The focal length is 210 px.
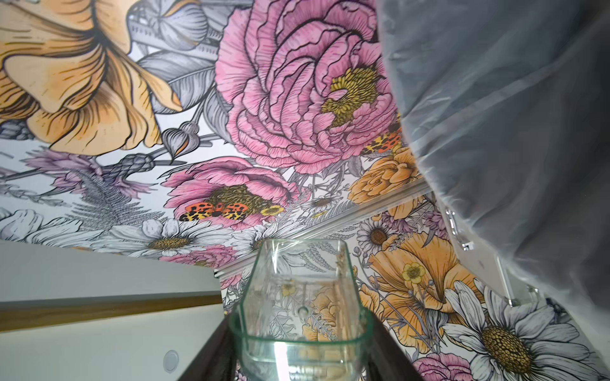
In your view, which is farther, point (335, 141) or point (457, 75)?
point (335, 141)

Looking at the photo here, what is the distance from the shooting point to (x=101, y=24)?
182mm

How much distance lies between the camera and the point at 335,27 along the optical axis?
0.234 m

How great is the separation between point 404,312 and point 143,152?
2.381 ft

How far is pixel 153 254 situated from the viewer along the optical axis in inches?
23.75

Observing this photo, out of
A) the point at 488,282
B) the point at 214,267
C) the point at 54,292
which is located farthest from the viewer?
the point at 54,292

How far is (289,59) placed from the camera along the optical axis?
250 millimetres

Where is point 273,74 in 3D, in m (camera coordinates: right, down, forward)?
(-0.031, -0.141, 0.260)

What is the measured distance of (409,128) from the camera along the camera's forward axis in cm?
21.5

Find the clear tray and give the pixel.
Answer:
[300, 313]

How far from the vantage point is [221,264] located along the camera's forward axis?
2.744 ft

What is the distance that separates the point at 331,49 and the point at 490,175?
20.5 cm

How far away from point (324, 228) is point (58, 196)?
24.99 inches

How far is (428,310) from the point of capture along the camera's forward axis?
610 millimetres

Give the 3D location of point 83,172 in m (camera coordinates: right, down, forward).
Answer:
(-0.309, -0.036, 0.306)

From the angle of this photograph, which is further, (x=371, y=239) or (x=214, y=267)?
(x=214, y=267)

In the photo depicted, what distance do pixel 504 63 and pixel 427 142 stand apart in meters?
0.078

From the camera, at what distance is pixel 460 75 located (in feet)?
0.620
